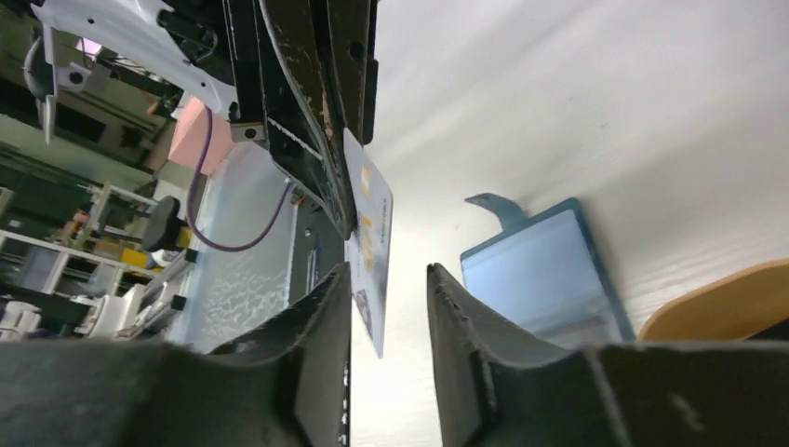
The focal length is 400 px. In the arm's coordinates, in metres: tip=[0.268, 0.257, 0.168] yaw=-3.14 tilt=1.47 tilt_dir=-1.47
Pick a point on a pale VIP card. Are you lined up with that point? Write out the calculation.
Pale VIP card: pixel (366, 246)
Where the gripper would land, going straight down: (388, 270)
Offset right in the picture ≈ -0.012 m
Offset up in the picture ≈ 0.013 m
Picture right, in the arm's axes = (cos(yaw), sin(yaw)) = (cos(-3.14), sin(-3.14)) = (-1.000, -0.002)
Picture up, in the arm's axes = (-sin(yaw), cos(yaw)) = (0.002, -1.000)
Move = offset right × picture right + offset up × picture up = -0.012 × (-1.000, -0.002) + 0.013 × (0.002, -1.000) = (0.012, -0.013) m
New position = tip + move = (0.268, 0.257) + (0.012, -0.013) = (0.280, 0.244) m
Distance to move = √(0.012² + (-0.013)²) = 0.018 m
Lined up (within 0.02 m)? 0.018 < 0.02, so yes
